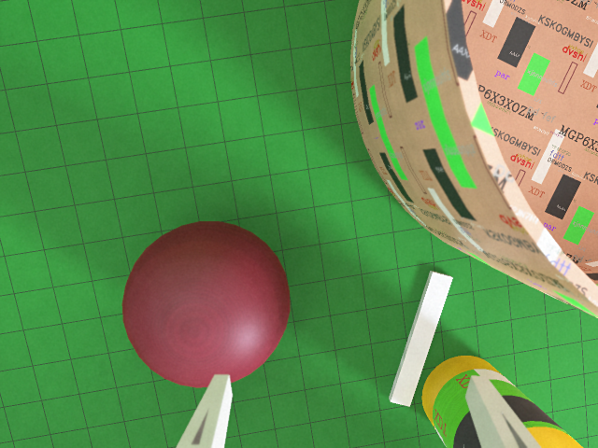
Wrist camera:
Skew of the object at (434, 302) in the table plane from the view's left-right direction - 74°
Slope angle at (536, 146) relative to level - 0°
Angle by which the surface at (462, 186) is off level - 90°
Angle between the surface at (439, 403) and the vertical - 0°
